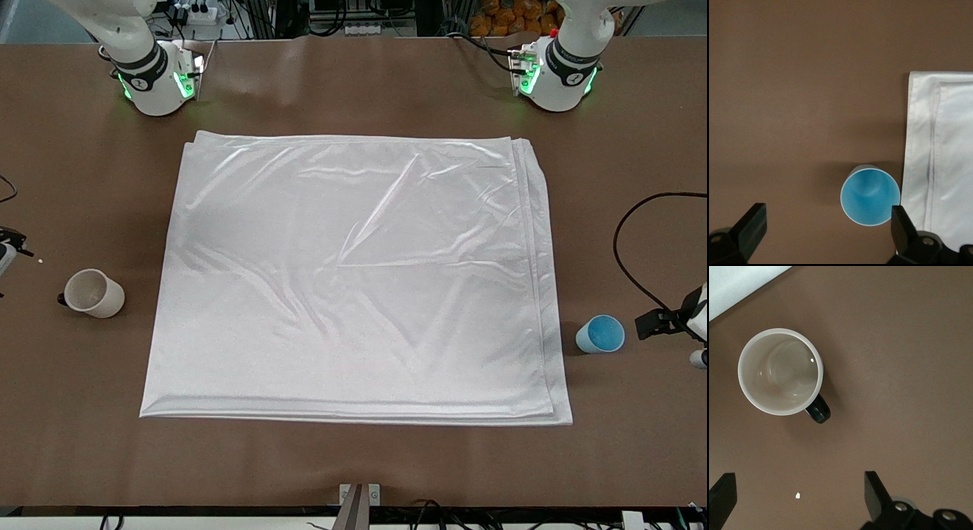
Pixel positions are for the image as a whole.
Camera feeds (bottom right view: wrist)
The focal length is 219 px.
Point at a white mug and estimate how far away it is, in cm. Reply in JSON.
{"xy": [780, 371], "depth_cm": 32.6}
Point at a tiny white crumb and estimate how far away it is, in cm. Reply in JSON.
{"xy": [797, 495], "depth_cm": 34.8}
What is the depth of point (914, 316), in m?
0.296
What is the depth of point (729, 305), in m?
0.319
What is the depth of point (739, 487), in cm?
35.9
